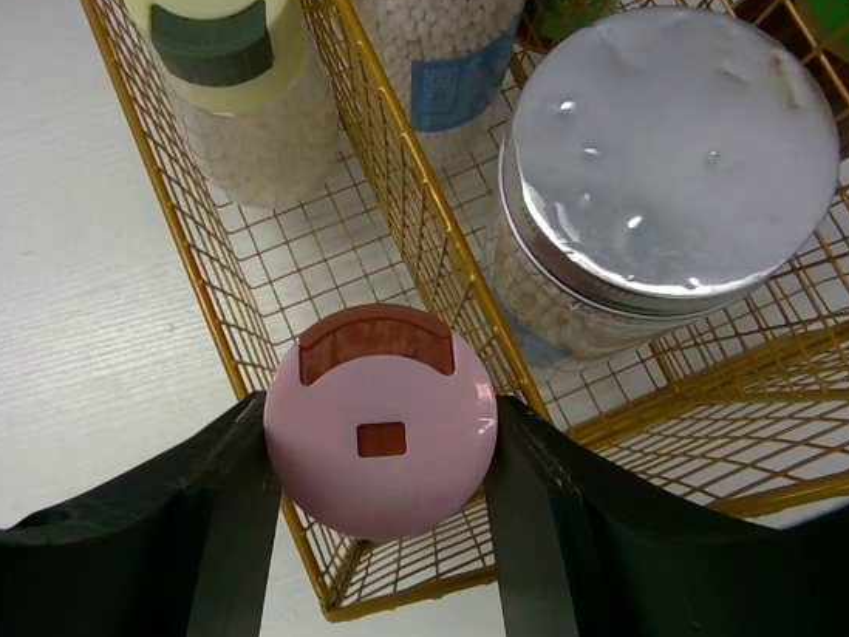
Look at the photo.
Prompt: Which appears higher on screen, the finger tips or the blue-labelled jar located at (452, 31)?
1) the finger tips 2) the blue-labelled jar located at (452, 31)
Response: 2)

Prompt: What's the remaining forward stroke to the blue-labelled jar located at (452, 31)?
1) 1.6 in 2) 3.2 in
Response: 2)

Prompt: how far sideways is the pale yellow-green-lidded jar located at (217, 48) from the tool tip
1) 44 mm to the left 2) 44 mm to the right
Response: 1)

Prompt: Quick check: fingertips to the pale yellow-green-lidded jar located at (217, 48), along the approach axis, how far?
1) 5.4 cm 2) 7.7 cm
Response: 2)

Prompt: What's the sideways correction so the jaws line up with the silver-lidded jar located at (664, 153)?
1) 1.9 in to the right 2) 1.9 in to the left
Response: 1)

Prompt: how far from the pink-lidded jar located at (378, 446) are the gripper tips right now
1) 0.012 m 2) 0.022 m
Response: 2)

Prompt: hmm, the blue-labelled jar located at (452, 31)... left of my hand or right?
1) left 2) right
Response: 2)

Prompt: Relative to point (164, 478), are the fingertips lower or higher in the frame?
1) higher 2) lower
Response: 1)

